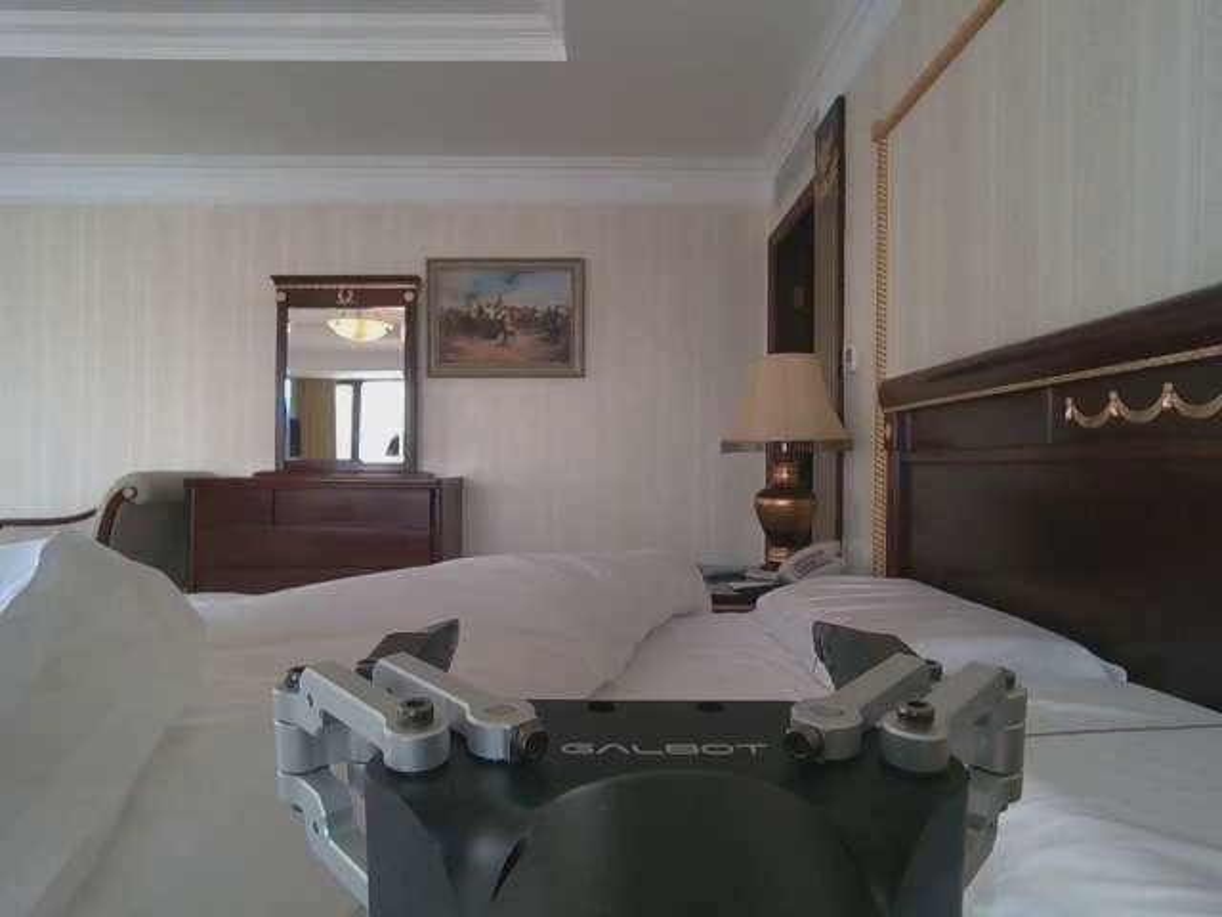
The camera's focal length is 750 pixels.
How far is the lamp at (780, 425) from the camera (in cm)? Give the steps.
Real size ≈ 54.8 cm
Edges: (757, 361), (812, 516)
Size in pixels = sqrt((812 - 757)^2 + (516 - 361)^2) = 164 px
Distance from the camera = focal length * real size / size in pixels = 750 * 54.8 / 164 = 250.6 cm
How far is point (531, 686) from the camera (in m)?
0.968
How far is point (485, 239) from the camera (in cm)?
379.7
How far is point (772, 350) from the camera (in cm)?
369.2
